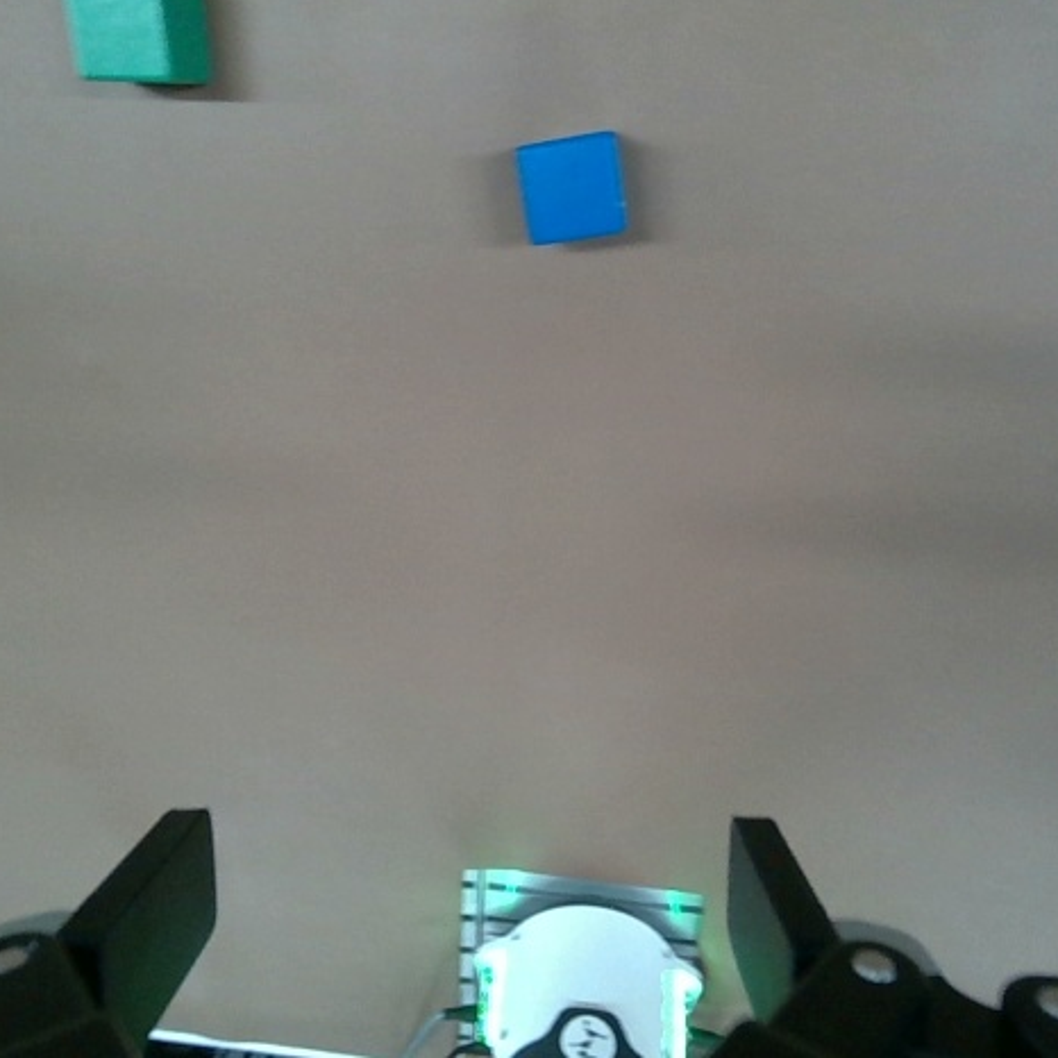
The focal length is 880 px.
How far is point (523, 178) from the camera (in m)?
0.45
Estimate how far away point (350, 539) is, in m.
0.60
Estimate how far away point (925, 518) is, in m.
0.55
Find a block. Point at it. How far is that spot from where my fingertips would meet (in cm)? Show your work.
Where the fingertips would meet: at (481, 836), depth ≈ 16.4 cm
Block: at (137, 19), depth ≈ 43.1 cm
Forward = object depth − fingertip depth = 43.1 − 16.4 = 26.7 cm
Right of the fingertips ≈ -18.8 cm
Down from the fingertips ≈ -30.6 cm
Distance = √(forward² + right² + down²) = √(26.7² + (-18.8)² + (-30.6)²) = 44.8 cm
